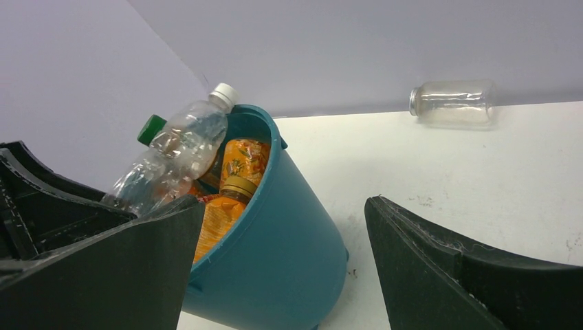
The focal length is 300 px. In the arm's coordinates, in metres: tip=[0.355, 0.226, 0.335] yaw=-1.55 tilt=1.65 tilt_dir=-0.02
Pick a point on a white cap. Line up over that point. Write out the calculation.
White cap: pixel (223, 92)
Going straight down, the gripper lands: below the image
Gap right in the image ≈ -0.101 m
Gap up in the image ≈ 0.222 m
Image right, in the arm's axes = (cos(yaw), sin(yaw)) = (cos(-1.55), sin(-1.55)) = (0.021, -1.000)
Image up, in the arm's axes = (-sin(yaw), cos(yaw)) = (1.000, 0.021)
Move = gap right · image right + gap up · image up = -0.101 · (0.021, -1.000) + 0.222 · (1.000, 0.021) = (0.220, 0.106) m
New position = tip + move = (0.355, 0.226) + (0.220, 0.106) = (0.575, 0.332) m
Length of the move = √(0.220² + 0.106²) = 0.244 m
Lined up already (within 0.02 m)? 0.244 ≥ 0.02, so no
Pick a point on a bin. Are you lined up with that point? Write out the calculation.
Bin: pixel (266, 281)
Going straight down, the gripper lands: below the image
Gap right in the image ≈ -0.098 m
Gap up in the image ≈ 0.032 m
Image right, in the arm's axes = (cos(yaw), sin(yaw)) = (cos(-1.55), sin(-1.55)) = (0.021, -1.000)
Image up, in the arm's axes = (-sin(yaw), cos(yaw)) = (1.000, 0.021)
Move = gap right · image right + gap up · image up = -0.098 · (0.021, -1.000) + 0.032 · (1.000, 0.021) = (0.030, 0.099) m
New position = tip + move = (0.355, 0.226) + (0.030, 0.099) = (0.385, 0.325) m
Length of the move = √(0.030² + 0.099²) = 0.103 m
Lined up (within 0.02 m)? 0.103 ≥ 0.02, so no
